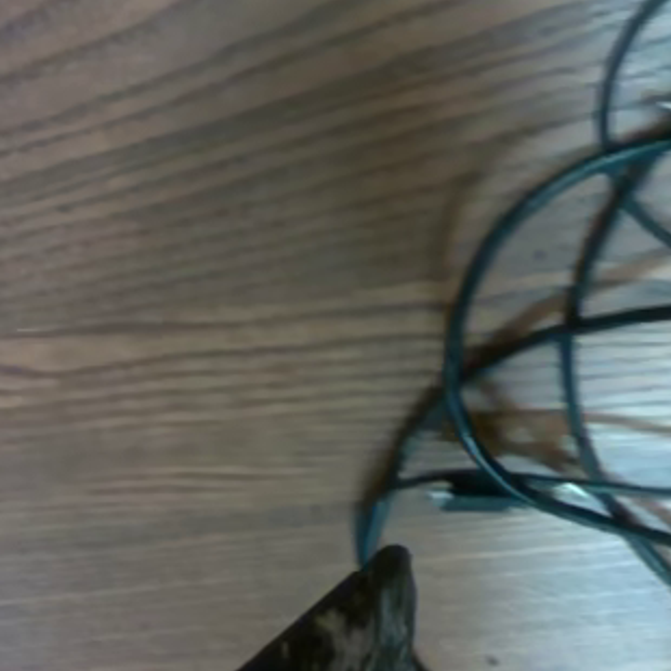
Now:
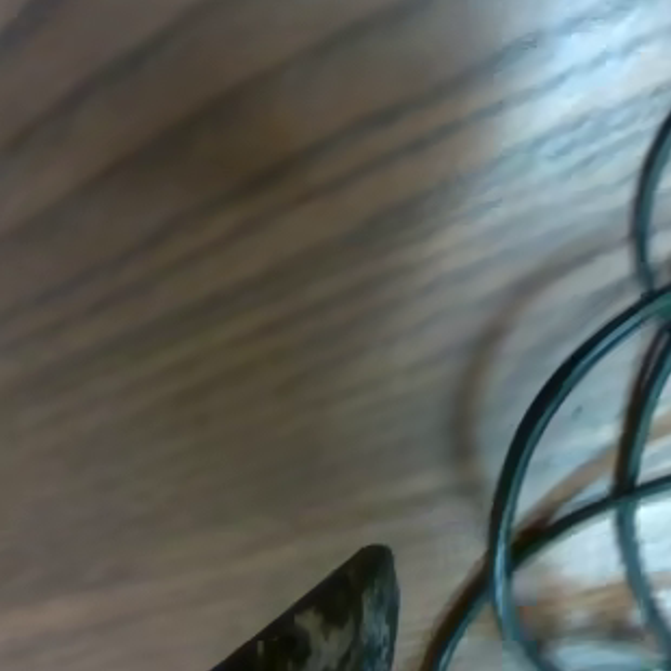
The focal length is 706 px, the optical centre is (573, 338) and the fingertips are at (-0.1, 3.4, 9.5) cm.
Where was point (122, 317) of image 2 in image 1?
[193, 113]
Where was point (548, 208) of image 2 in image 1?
[531, 77]
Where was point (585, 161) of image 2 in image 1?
[566, 41]
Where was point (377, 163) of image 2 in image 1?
[396, 19]
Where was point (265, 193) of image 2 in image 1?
[306, 32]
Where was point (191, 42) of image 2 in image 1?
out of view
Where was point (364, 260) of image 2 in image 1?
[380, 97]
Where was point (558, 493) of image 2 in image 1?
[517, 322]
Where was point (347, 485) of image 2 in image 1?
[344, 285]
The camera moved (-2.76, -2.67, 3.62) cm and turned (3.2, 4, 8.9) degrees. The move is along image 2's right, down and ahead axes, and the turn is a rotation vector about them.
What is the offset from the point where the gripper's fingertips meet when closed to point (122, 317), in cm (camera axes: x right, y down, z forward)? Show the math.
In image 1: (193, 113)
Lens distortion: small
Without the rotation = (193, 113) rotated by (-3.2, -4, -8.9) degrees = (104, 214)
Disparity in y = 214 - 317 = -103 px
Pixels from centre = 214 - 338 = -124 px
Depth = (focal length * move down - pixels from centre * move ahead) / disparity = (706 * (-2.67) - (-124) * 3.62) / (-103) = (-1885.02 - (-448.88)) / (-103) = -1436.14 / (-103) = 13.9 cm
Right of the camera ~ -9.0 cm
Down from the camera ~ -0.4 cm
Offset = (right, down, depth) - fingertips = (-9.0, -0.4, 13.9) - (-0.1, 3.4, 9.5) = (-8.9, -3.8, 4.4) cm
Would the fingertips close on that exact spot? no
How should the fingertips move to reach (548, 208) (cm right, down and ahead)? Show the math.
In image 1: (531, 77)
Lens distortion: small
Without the rotation = (531, 77) rotated by (-3.2, -4, -8.9) degrees = (446, 132)
Disparity in x = 446 - 548 = -102 px
Pixels from centre = 446 - 573 = -127 px
Depth = (focal length * move right - pixels from centre * move ahead) / disparity = (706 * (-2.76) - (-127) * 3.62) / (-102) = (-1948.56 - (-459.74)) / (-102) = -1488.82 / (-102) = 14.6 cm
Right of the camera = (x - centre x) * depth / focal length = (548 - 573) * 14.6 / 706 = -0.5 cm
Down from the camera = (y - centre y) * depth / focal length = (208 - 338) * 14.6 / 706 = -2.7 cm
Offset = (right, down, depth) - fingertips = (-0.5, -2.7, 14.6) - (-0.1, 3.4, 9.5) = (-0.4, -6.1, 5.1) cm
Would the fingertips close on that exact spot? no
